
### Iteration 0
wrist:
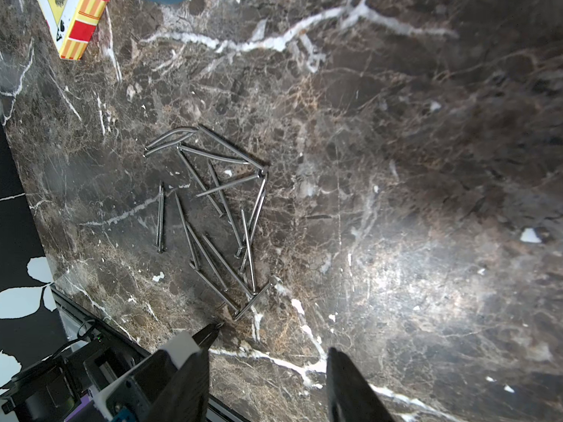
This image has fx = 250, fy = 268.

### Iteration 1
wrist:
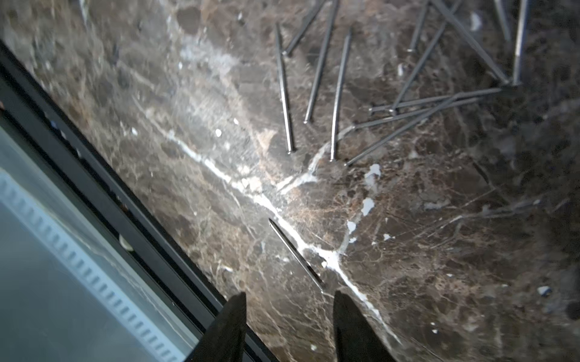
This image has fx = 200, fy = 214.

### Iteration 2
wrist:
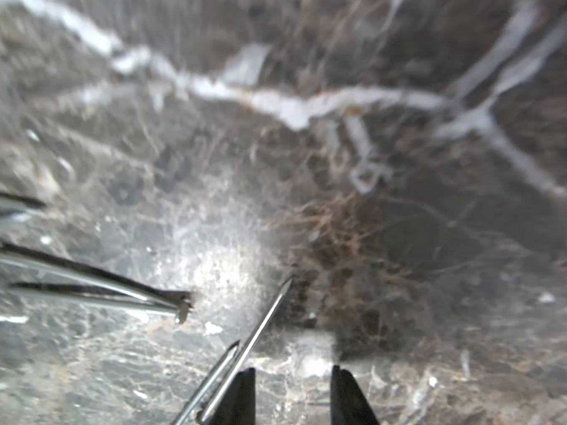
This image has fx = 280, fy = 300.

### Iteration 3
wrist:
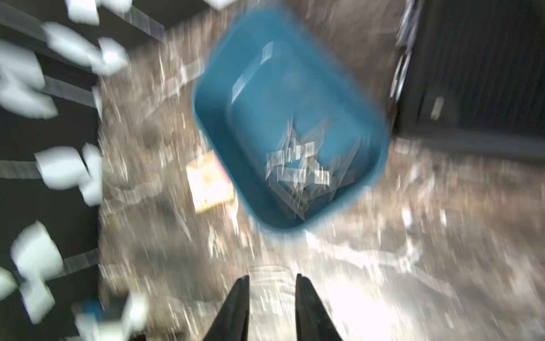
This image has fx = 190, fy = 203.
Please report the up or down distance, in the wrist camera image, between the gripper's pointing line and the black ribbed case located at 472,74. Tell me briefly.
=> You need 3.4 in up.
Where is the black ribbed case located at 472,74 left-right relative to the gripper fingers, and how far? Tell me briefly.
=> 5.8 in to the right, approximately.
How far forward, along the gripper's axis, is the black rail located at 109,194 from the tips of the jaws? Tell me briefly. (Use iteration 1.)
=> 3.9 in.
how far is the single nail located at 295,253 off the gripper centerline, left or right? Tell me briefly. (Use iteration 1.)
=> Something like 0.2 in to the right.
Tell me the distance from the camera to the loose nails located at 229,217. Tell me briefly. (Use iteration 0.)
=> 8.3 in from the camera.
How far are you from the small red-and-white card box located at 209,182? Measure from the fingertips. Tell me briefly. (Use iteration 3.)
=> Close to 9.8 in.
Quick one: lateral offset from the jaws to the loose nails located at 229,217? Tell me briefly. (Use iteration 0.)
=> It's 1.2 in to the left.
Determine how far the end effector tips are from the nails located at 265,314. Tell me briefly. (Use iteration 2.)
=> It measures 0.9 in.
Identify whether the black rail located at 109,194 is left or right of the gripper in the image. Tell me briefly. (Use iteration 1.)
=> Left!
